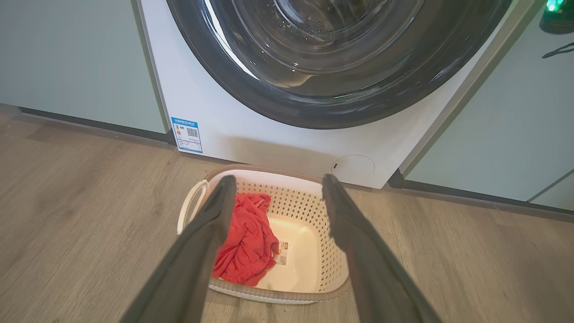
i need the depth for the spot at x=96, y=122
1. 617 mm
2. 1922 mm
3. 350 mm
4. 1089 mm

1. 617 mm

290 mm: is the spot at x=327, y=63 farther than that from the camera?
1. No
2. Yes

2. Yes

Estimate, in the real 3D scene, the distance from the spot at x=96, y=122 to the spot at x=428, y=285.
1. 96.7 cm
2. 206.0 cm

1. 96.7 cm

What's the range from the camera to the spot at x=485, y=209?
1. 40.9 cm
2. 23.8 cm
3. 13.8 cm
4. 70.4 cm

4. 70.4 cm

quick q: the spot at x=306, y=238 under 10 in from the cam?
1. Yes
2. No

2. No

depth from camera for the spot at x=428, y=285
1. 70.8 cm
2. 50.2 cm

2. 50.2 cm

